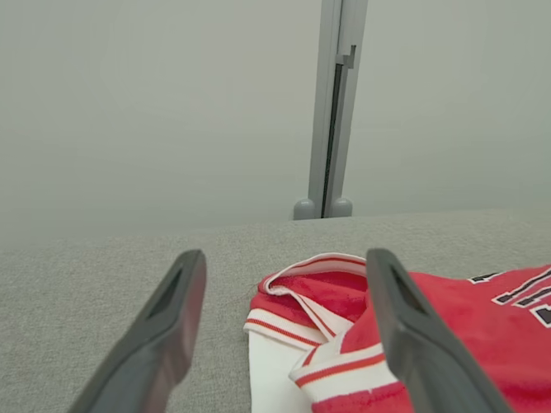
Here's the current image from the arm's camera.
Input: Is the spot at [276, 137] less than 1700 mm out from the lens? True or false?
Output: true
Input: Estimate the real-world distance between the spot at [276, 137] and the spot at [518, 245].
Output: 420 mm
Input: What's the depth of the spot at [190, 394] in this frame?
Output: 206 mm
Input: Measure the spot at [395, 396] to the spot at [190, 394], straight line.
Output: 107 mm
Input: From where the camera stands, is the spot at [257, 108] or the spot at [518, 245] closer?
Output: the spot at [518, 245]
